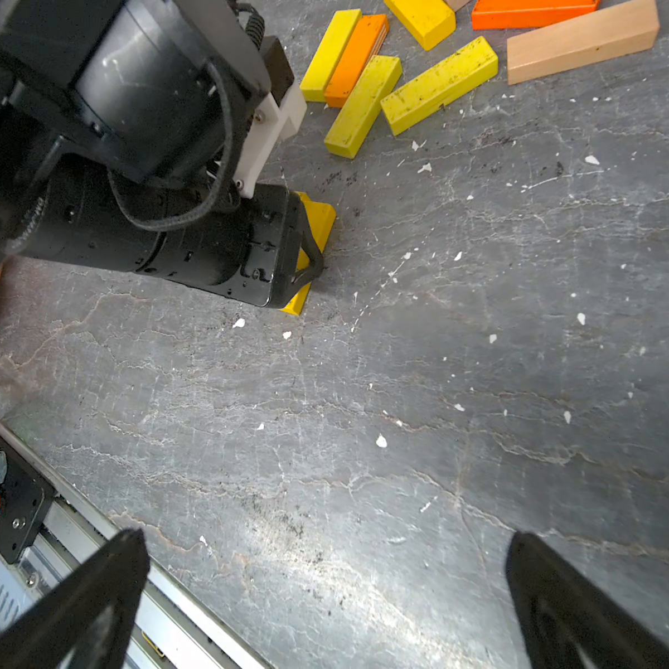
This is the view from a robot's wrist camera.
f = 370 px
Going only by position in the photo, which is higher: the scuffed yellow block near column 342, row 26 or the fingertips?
the scuffed yellow block near column 342, row 26
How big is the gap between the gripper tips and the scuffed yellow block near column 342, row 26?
43.5 centimetres
